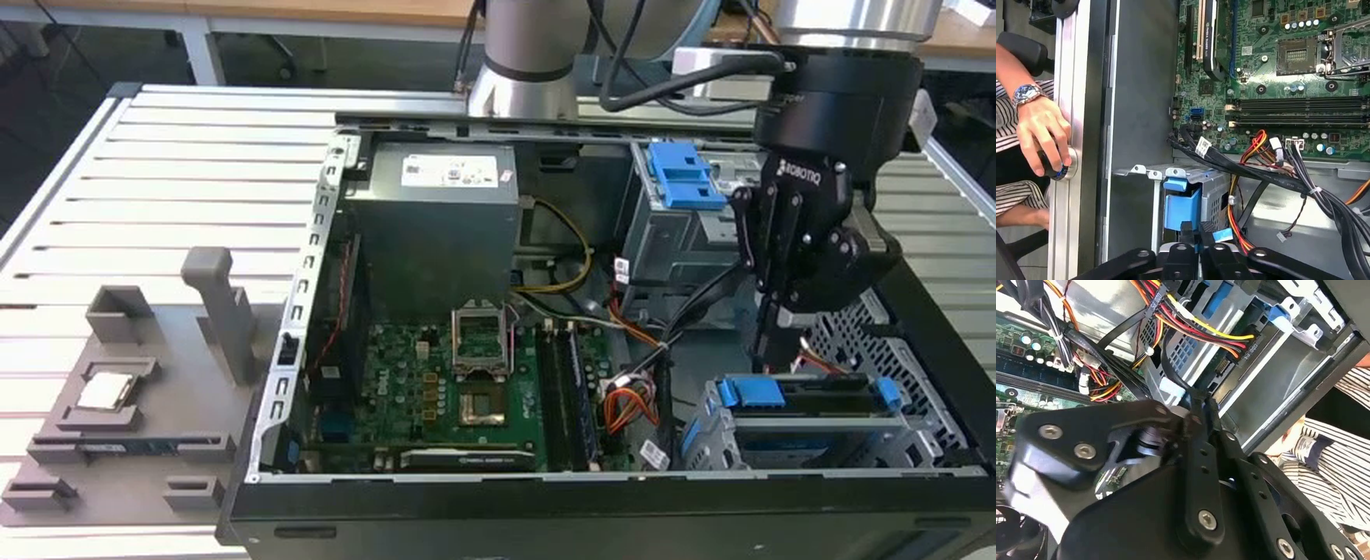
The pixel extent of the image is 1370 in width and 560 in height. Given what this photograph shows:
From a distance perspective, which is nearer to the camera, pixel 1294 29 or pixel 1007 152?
pixel 1294 29

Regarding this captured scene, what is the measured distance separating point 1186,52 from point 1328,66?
0.175 meters

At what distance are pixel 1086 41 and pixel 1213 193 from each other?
399 mm

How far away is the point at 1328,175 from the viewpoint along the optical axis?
26.4 cm

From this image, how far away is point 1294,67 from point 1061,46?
0.441 m

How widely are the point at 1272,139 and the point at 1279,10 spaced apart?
0.561ft

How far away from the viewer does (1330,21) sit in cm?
25.6

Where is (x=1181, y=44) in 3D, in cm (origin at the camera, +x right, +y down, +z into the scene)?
(0.0, -14.3, 33.5)

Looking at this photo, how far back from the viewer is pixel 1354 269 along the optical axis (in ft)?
0.523

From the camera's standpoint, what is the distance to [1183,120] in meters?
0.327

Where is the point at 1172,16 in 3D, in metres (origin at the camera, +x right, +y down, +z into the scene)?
(-0.012, -0.178, 0.325)

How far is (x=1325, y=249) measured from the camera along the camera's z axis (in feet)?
0.879

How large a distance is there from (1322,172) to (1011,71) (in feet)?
1.741

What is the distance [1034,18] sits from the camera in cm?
134.6

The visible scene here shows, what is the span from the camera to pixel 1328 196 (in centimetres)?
20.9

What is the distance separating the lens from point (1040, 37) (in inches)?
56.11

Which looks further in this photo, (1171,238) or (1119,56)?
(1119,56)

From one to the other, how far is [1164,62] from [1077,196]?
0.999 ft

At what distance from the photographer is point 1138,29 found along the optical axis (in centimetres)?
24.9

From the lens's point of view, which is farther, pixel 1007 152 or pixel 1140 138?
pixel 1007 152

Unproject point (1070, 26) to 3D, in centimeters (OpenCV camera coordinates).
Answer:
(-22.4, -23.3, 46.0)

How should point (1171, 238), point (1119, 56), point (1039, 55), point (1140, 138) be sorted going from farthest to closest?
point (1039, 55) > point (1140, 138) > point (1119, 56) > point (1171, 238)

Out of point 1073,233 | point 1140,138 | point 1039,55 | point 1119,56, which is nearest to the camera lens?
point 1119,56
